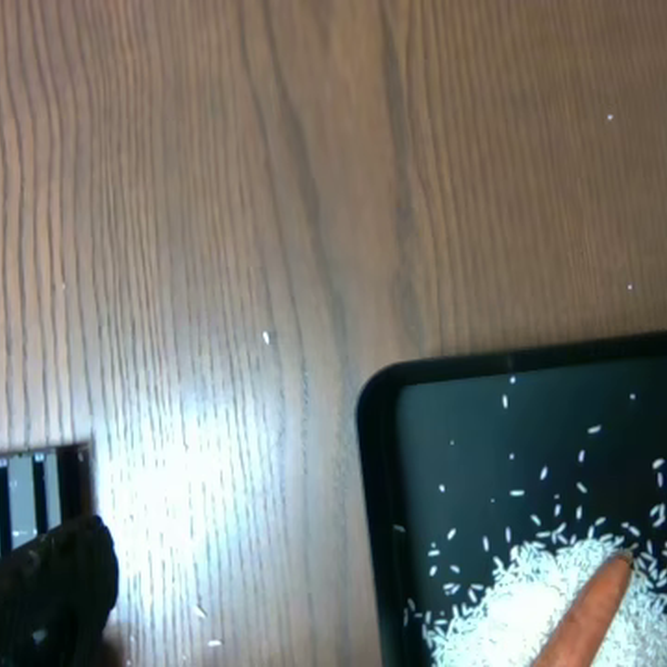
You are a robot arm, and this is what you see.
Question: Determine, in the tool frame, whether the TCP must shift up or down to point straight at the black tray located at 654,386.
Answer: down

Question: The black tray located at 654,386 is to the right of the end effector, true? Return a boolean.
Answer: True

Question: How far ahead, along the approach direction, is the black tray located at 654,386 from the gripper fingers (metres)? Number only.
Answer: 0.206

